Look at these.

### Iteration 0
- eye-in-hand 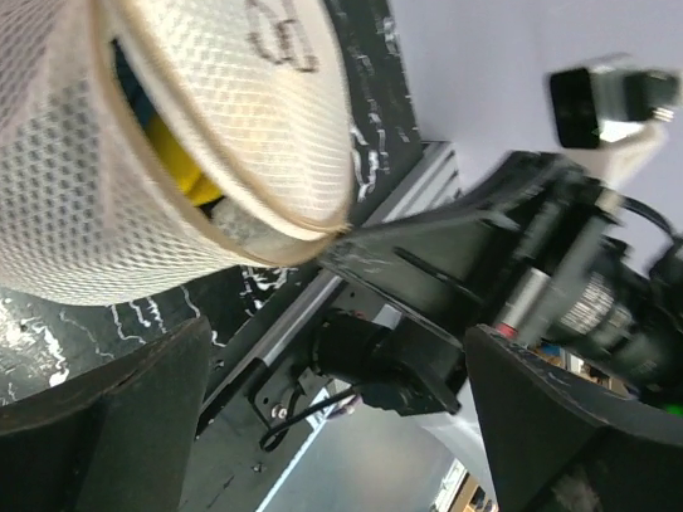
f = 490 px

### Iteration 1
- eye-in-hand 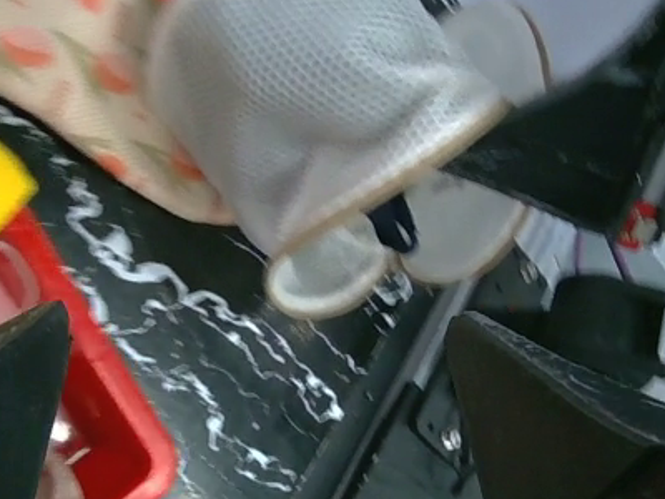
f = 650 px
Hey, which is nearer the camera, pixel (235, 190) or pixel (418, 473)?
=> pixel (235, 190)
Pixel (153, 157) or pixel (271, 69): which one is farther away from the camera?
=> pixel (153, 157)
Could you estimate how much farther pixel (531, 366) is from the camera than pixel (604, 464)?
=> approximately 2.4 cm
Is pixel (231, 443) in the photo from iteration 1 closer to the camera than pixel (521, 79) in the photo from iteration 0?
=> yes
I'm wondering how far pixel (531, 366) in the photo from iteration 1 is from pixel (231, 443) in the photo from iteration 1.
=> approximately 33.7 cm
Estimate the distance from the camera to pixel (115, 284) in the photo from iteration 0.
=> approximately 20.1 cm
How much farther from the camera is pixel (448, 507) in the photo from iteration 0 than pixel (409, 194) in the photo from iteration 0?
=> approximately 23.0 cm
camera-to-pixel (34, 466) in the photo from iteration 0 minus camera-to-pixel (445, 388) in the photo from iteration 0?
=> approximately -32.3 cm
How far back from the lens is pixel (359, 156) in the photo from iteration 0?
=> approximately 49.6 cm
